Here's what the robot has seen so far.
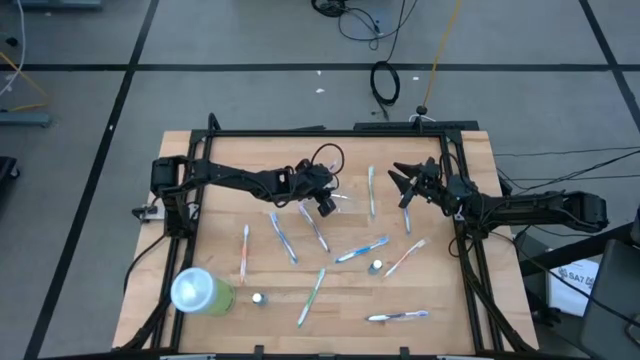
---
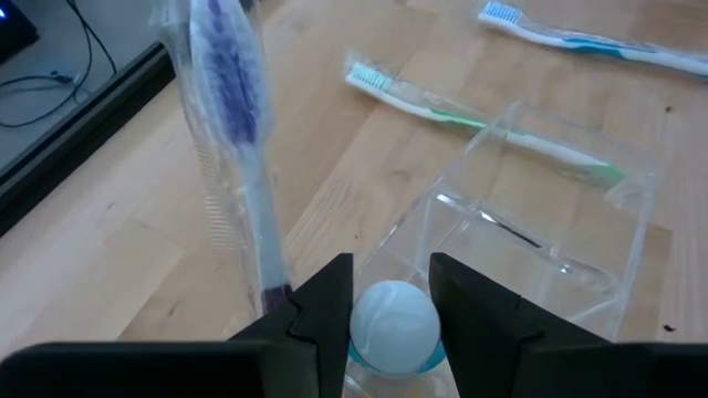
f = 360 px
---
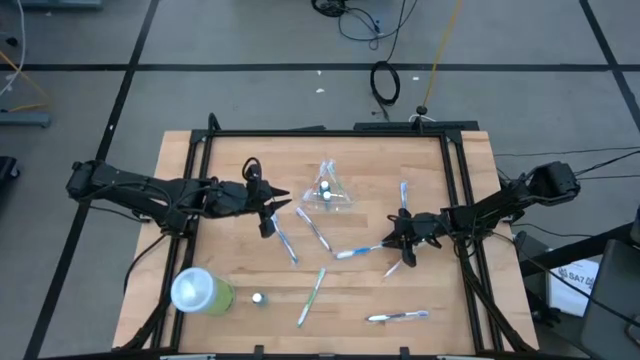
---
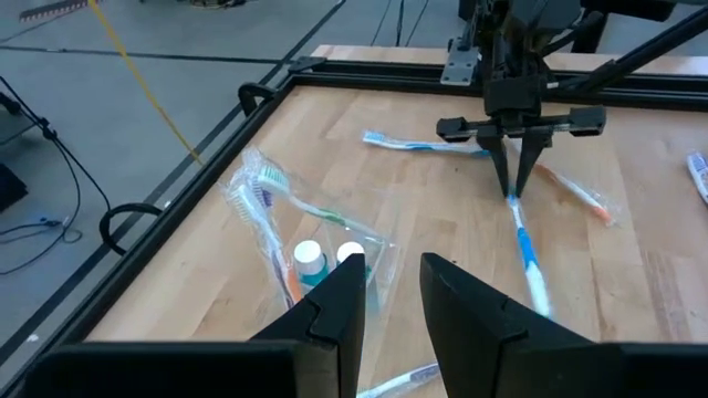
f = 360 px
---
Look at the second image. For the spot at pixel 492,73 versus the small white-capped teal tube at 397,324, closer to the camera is the small white-capped teal tube at 397,324.
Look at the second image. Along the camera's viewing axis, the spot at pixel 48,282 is 20 cm out.
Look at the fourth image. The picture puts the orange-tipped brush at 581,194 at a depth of 42 cm.
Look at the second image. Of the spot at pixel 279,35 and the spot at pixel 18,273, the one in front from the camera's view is the spot at pixel 18,273.
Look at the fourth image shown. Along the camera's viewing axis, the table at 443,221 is 43 cm out.
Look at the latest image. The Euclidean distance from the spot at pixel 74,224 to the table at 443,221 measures 196 cm.
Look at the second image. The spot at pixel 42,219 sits 22 cm from the camera.
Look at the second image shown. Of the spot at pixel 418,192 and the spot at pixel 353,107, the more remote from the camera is the spot at pixel 353,107.
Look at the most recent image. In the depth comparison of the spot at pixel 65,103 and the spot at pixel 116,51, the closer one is the spot at pixel 65,103.
